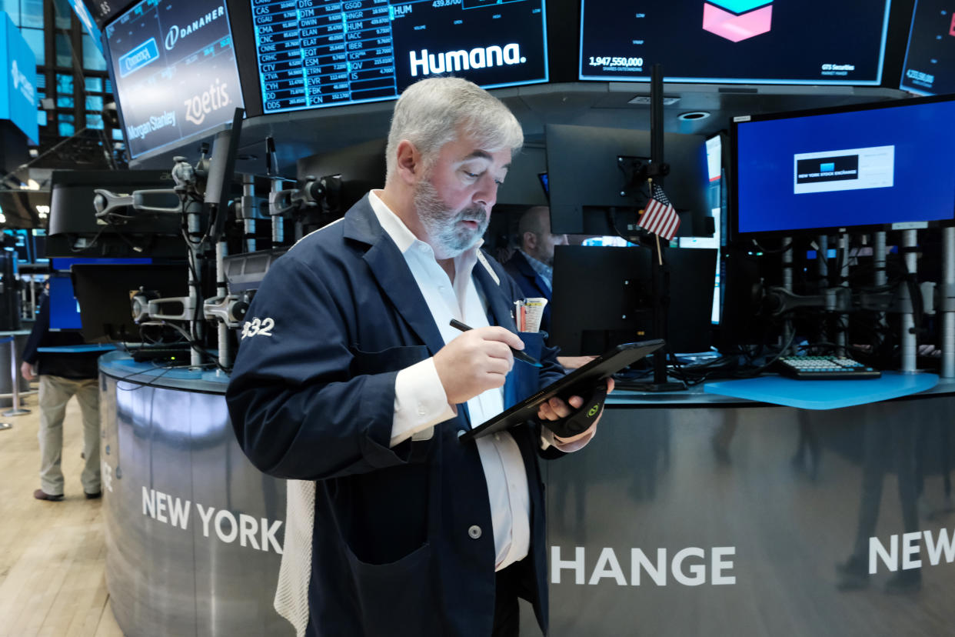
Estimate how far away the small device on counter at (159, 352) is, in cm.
310.2
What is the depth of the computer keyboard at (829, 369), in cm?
211.9
